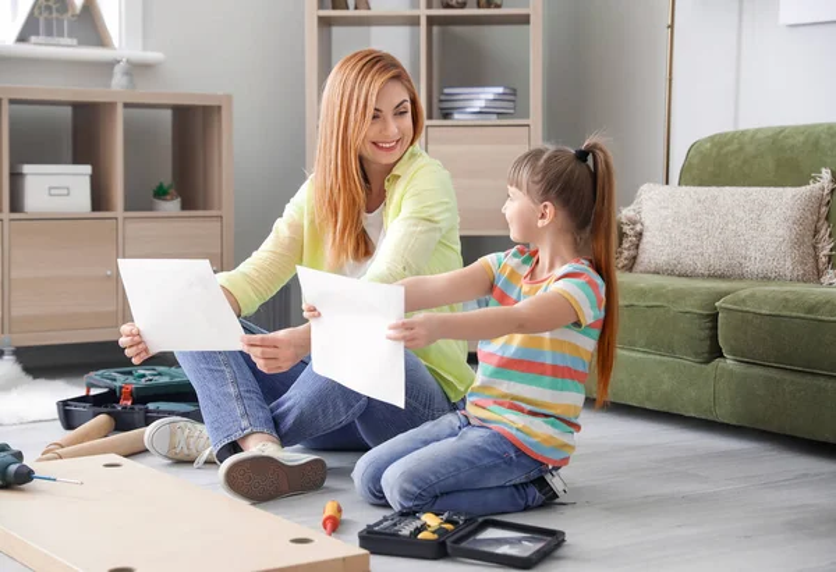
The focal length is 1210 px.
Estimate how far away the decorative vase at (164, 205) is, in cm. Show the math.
Opposite edges: (152, 205), (181, 203)
True span ≈ 9.7 cm
Apparent span = √((181 − 152)² + (205 − 203)²) = 29 px
Distance = focal length × true span / apparent span = 1210 × 9.7 / 29 = 404.7 cm
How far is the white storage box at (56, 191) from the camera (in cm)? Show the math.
Opposite edges: (10, 188), (91, 188)
True span ≈ 24.6 cm
Apparent span = 91 − 10 = 81 px
Distance = focal length × true span / apparent span = 1210 × 24.6 / 81 = 367.5 cm
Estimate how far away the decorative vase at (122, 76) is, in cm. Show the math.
Opposite edges: (122, 59), (122, 89)
True span ≈ 10.1 cm
Apparent span = 89 − 59 = 30 px
Distance = focal length × true span / apparent span = 1210 × 10.1 / 30 = 407.4 cm
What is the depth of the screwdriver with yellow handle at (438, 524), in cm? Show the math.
Opposite edges: (417, 537), (455, 527)
True span ≈ 6.2 cm
Apparent span = √((455 − 417)² + (537 − 527)²) = 39 px
Distance = focal length × true span / apparent span = 1210 × 6.2 / 39 = 192.4 cm
